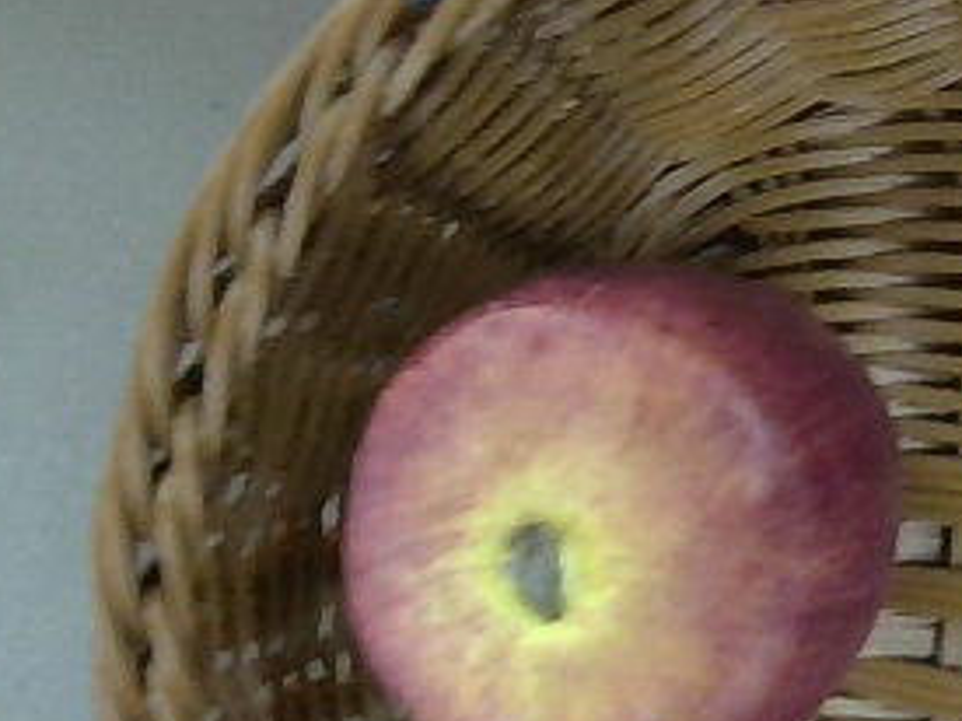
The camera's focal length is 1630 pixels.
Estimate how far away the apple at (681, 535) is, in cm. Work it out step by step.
Physical span ≈ 7.4 cm
Edge pixels: (341, 535), (893, 535)
Span in the image = 893 - 341 = 552 px
Depth = focal length · physical span / span in the image = 1630 · 7.4 / 552 = 21.9 cm
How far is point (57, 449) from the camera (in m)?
0.311
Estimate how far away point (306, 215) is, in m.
0.211
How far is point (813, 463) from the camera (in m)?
0.206
